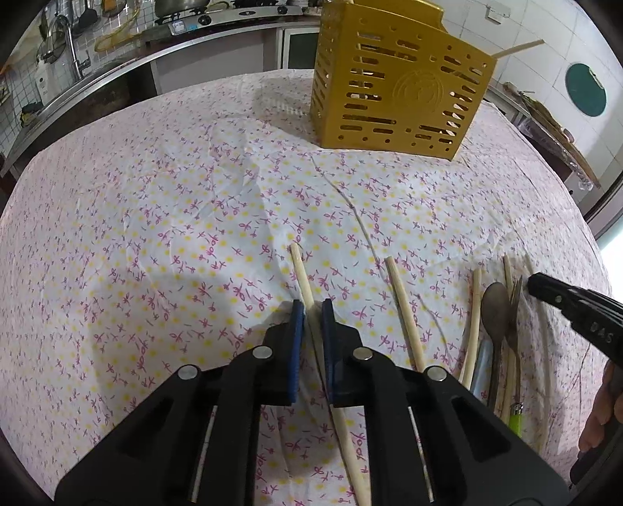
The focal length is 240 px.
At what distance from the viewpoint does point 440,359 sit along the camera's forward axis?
0.115 m

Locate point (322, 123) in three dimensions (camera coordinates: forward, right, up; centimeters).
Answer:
(18.3, 0.9, 10.5)

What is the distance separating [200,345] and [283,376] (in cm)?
6.1

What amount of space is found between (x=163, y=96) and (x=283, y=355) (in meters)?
0.362

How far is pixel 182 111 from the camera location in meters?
0.215

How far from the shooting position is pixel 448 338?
0.122 metres

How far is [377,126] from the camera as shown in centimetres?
18.2

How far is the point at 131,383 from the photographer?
3.48 inches

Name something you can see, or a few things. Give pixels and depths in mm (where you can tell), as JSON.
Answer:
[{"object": "fork", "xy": [515, 288], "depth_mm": 138}, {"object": "flowered tablecloth", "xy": [175, 234], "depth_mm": 137}, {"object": "yellow slotted utensil basket", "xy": [393, 90], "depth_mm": 151}, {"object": "spoon", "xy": [494, 308], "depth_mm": 127}, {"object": "sink", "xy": [93, 79]}]

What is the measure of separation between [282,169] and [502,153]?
0.328 metres

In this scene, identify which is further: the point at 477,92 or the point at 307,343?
the point at 477,92

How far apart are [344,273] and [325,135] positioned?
119mm

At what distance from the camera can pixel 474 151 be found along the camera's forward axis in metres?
0.236

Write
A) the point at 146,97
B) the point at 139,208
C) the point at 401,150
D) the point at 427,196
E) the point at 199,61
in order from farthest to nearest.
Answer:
the point at 199,61, the point at 146,97, the point at 401,150, the point at 427,196, the point at 139,208

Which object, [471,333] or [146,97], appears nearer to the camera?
[471,333]

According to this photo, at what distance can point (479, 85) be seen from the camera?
5.42 inches

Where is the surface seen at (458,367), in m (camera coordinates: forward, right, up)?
(0.113, 0.089, -0.072)

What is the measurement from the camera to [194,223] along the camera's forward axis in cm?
14.2
